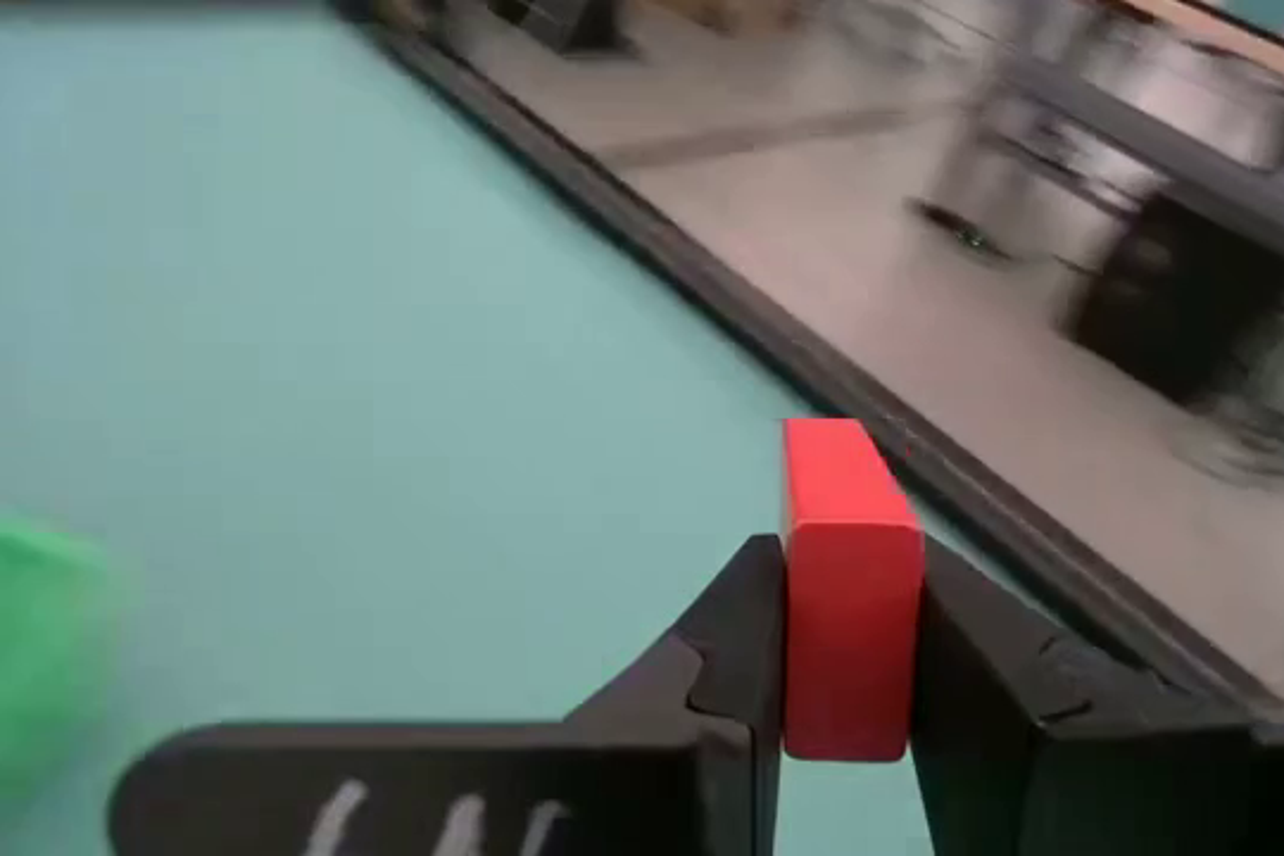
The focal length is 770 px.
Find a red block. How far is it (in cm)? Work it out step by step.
Pixel: (852, 524)
Edges: (788, 589), (919, 589)
Span in the image = 919 - 788 = 131 px
Actual span ≈ 1.4 cm
Distance = focal length × actual span / span in the image = 770 × 1.4 / 131 = 8.2 cm
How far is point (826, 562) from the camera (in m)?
0.085
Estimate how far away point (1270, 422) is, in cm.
225.8
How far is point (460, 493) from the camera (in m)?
0.291
